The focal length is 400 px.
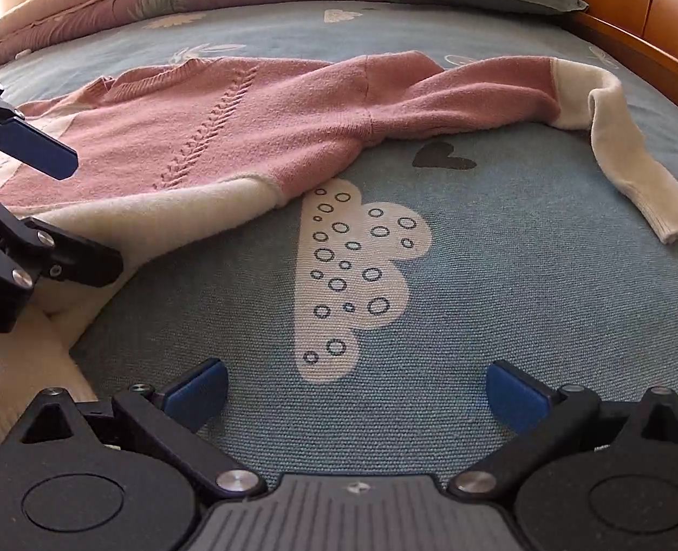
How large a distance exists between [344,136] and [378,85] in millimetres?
81

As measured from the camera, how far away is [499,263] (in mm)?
186

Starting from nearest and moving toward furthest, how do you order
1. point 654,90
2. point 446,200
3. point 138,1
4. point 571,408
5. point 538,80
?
point 571,408
point 446,200
point 538,80
point 654,90
point 138,1

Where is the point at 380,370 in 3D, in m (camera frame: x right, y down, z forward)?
(0.016, 0.036, 0.152)

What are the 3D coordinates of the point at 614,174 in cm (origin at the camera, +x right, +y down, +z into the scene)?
(18.5, -6.8, 22.0)

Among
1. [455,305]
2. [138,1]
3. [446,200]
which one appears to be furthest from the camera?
[138,1]

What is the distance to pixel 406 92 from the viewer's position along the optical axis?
29.2 centimetres

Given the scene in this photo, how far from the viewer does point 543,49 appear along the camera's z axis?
51.7cm

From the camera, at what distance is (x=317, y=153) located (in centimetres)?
23.2

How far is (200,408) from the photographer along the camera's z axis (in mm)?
115

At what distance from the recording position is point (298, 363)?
0.156 meters

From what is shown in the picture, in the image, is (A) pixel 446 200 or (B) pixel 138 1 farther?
(B) pixel 138 1

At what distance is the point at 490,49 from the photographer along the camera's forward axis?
481 mm

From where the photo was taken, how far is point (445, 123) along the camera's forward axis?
0.841 ft

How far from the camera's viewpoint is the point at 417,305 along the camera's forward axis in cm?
17.2

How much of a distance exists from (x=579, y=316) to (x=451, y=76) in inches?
8.67

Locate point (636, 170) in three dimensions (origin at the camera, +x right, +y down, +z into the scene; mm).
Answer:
(208, -74, 221)

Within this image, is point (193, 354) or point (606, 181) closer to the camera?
point (193, 354)

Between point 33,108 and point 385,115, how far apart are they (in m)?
0.451

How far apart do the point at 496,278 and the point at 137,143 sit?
0.263 m

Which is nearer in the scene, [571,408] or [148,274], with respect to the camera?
[571,408]

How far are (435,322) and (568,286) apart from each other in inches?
2.84

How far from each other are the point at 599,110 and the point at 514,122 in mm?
74
